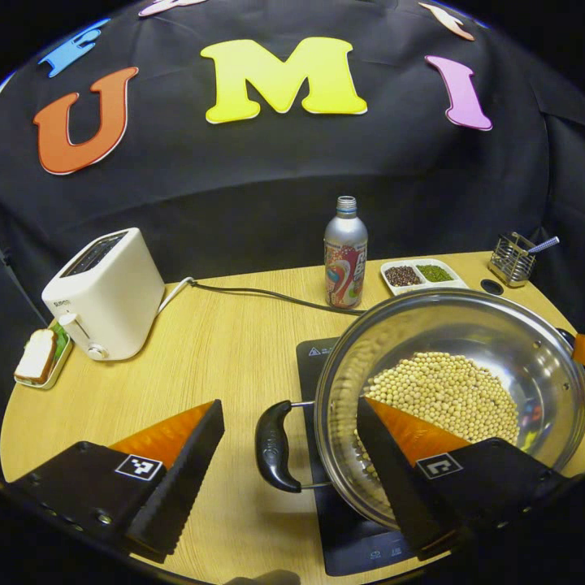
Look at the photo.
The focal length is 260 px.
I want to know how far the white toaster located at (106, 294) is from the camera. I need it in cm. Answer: 27.9cm
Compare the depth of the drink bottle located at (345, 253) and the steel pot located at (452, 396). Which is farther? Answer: The drink bottle
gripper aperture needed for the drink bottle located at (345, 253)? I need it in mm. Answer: 56mm
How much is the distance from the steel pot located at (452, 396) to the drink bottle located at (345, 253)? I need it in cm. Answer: 23.1cm
